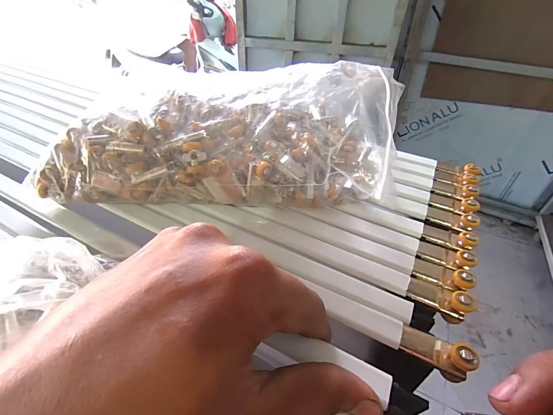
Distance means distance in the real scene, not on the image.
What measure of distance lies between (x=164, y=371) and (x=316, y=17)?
138.8cm

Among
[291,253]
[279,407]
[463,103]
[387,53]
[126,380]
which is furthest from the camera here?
[463,103]

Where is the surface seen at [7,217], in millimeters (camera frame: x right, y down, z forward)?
(-207, 8, 221)

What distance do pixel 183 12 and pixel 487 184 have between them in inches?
88.94

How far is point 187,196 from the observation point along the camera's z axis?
21.7cm

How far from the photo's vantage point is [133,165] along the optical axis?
206 millimetres

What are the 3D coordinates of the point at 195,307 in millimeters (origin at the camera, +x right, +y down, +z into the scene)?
(-26, 31, 90)

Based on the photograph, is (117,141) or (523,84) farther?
(523,84)

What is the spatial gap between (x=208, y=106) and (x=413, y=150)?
1815 millimetres

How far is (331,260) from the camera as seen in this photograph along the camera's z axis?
0.641 ft

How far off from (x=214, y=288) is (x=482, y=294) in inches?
63.83

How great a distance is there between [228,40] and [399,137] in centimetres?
119.6

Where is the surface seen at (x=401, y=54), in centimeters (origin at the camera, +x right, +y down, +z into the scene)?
(61.1, -74.8, 140.6)

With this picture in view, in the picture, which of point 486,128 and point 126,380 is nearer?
point 126,380

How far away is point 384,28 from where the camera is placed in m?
1.147

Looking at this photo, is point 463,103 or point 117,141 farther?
point 463,103

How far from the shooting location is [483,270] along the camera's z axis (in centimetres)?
139.8

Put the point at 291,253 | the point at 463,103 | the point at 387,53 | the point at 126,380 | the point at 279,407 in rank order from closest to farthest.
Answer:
the point at 126,380 → the point at 279,407 → the point at 291,253 → the point at 387,53 → the point at 463,103

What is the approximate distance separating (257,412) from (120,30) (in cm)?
233.0

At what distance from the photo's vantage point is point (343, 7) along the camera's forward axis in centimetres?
113.7

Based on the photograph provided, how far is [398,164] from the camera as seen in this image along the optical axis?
0.273 m

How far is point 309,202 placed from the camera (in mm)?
222

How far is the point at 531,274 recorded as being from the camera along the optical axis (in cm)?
141.4
